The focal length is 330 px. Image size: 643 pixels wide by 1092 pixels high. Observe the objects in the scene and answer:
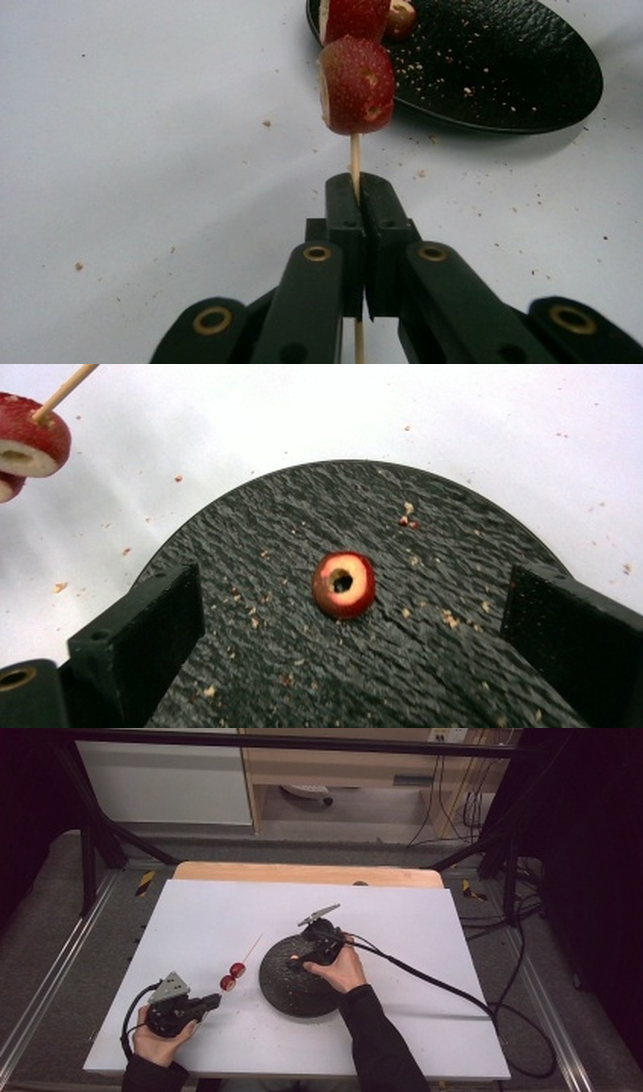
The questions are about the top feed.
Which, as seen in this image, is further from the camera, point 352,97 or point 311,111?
point 311,111

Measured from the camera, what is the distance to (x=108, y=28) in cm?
21.5

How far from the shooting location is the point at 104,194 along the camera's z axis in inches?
5.80

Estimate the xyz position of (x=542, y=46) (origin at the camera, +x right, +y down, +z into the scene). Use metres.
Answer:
(0.168, -0.104, 0.249)

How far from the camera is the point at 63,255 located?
0.130 m

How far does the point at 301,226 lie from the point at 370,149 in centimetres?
6.3

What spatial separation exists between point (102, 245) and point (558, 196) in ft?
0.751

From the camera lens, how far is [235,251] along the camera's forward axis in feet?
0.462

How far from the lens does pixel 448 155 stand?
0.190 m

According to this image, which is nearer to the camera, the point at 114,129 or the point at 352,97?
the point at 352,97

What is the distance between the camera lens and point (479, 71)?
22.7cm

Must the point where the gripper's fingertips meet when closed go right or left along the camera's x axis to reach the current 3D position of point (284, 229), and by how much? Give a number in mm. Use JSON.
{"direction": "left", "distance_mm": 27}

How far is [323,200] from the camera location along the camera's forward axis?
0.161 metres

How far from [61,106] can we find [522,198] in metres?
0.252

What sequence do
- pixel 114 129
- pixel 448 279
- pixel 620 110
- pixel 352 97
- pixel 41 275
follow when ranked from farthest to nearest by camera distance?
pixel 620 110
pixel 114 129
pixel 41 275
pixel 352 97
pixel 448 279

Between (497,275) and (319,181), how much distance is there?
0.094 metres

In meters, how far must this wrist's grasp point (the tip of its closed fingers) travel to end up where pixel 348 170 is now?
0.062

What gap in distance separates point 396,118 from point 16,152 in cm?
19.7

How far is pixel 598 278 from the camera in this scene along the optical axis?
0.156 meters

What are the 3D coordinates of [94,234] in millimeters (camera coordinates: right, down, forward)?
(-95, 22, 137)

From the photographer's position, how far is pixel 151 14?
0.230m

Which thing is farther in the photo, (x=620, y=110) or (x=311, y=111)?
(x=620, y=110)

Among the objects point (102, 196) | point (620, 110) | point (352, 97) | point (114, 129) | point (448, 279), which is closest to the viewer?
point (448, 279)

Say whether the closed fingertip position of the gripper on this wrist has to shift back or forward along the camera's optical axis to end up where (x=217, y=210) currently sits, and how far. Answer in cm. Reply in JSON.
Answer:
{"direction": "forward", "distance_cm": 3.7}

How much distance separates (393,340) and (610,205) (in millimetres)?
154

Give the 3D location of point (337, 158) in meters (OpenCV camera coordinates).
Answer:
(0.008, -0.013, 0.177)

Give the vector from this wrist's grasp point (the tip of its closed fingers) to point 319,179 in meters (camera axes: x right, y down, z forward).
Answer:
(-0.011, -0.009, 0.054)
